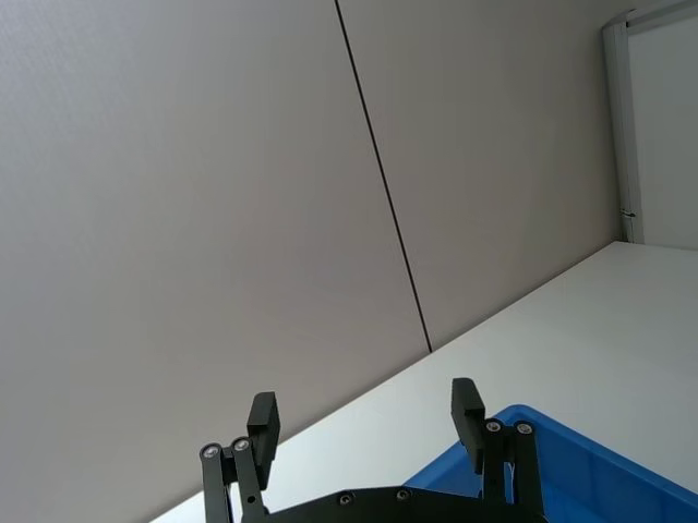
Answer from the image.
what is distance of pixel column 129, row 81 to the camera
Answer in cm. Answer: About 40.1 cm
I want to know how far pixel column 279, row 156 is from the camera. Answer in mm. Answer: About 477 mm
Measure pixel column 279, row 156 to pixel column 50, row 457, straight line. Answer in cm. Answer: About 37.9 cm
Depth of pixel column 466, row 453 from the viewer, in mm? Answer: About 329 mm
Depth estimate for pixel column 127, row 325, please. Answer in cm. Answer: About 43.0 cm
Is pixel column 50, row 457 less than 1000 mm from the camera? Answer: Yes
